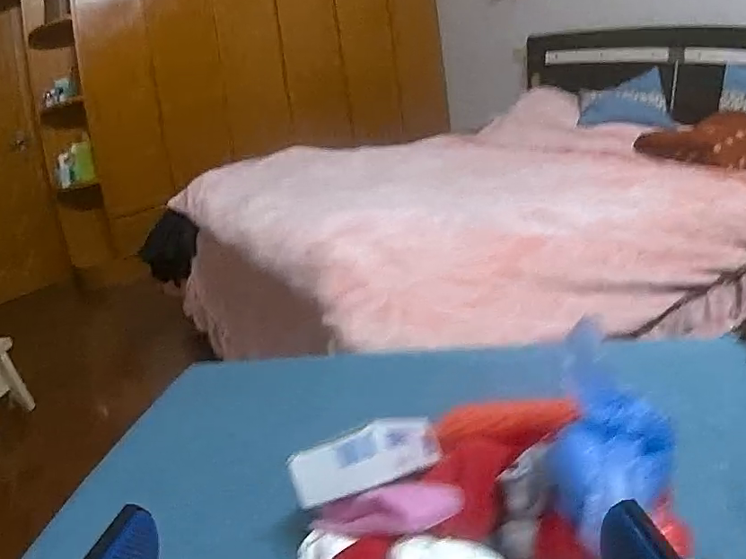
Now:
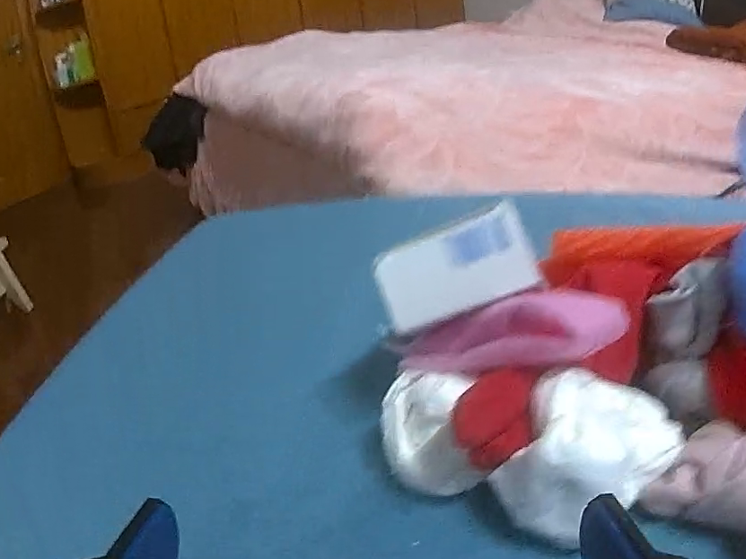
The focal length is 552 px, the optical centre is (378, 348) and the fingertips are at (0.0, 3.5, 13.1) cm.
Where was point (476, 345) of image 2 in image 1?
[353, 519]
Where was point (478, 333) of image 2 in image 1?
[357, 510]
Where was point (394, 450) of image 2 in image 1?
out of view
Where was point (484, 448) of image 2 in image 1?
out of view
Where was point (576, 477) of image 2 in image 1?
out of view
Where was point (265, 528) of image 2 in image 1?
out of view
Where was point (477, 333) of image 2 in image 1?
[356, 509]
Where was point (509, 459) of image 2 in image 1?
out of view
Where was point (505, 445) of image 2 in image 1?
out of view
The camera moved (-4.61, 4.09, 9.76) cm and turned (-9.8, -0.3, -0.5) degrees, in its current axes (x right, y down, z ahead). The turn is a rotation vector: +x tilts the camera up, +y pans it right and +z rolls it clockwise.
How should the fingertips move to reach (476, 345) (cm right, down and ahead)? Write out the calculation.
Same point in image 1: (353, 519)
Lens distortion: small
With the camera's turn undone = (353, 519) rotated by (9.8, 0.3, 0.5) degrees = (356, 420)
Parallax in x = 356 - 476 = -120 px
Pixels from centre = 356 - 378 = -22 px
Depth = (focal length * move right - pixels from centre * move ahead) / parallax = (552 * (-4.61) - (-22) * 9.76) / (-120) = (-2544.72 - (-214.72)) / (-120) = -2330 / (-120) = 19.4 cm
Right of the camera = (x - centre x) * depth / focal length = (476 - 378) * 19.4 / 552 = 3.4 cm
Down from the camera = (y - centre y) * depth / focal length = (345 - 348) * 19.4 / 552 = -0.1 cm
From the fingertips = (right, down, depth) - fingertips = (3.4, -0.1, 19.4) - (0.0, 3.5, 13.1) = (3.4, -3.6, 6.3) cm
Between the fingers? no
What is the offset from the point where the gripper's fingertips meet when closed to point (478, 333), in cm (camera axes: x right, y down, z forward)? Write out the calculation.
Same point in image 1: (357, 510)
Lens distortion: small
With the camera's turn undone = (357, 510) rotated by (9.8, 0.3, 0.5) degrees = (360, 411)
Parallax in x = 360 - 478 = -118 px
Pixels from centre = 360 - 378 = -18 px
Depth = (focal length * move right - pixels from centre * move ahead) / parallax = (552 * (-4.61) - (-18) * 9.76) / (-118) = (-2544.72 - (-175.68)) / (-118) = -2369.04 / (-118) = 20.1 cm
Right of the camera = (x - centre x) * depth / focal length = (478 - 378) * 20.1 / 552 = 3.6 cm
Down from the camera = (y - centre y) * depth / focal length = (333 - 348) * 20.1 / 552 = -0.5 cm
From the fingertips = (right, down, depth) - fingertips = (3.6, -0.5, 20.1) - (0.0, 3.5, 13.1) = (3.6, -4.0, 7.0) cm
Between the fingers? no
